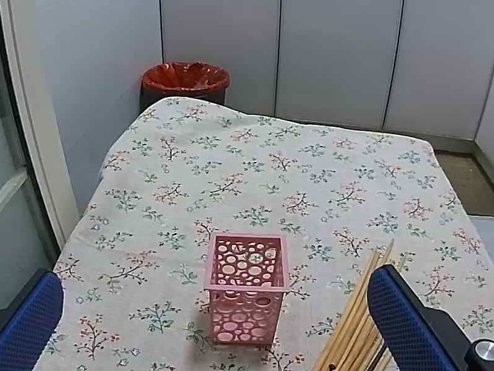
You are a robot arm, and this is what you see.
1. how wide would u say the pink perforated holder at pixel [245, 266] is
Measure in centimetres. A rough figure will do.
For the pink perforated holder at pixel [245, 266], the width is 7 centimetres.
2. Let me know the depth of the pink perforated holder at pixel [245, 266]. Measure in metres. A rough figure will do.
Relative to the camera, the pink perforated holder at pixel [245, 266] sits at a depth of 0.41 metres.
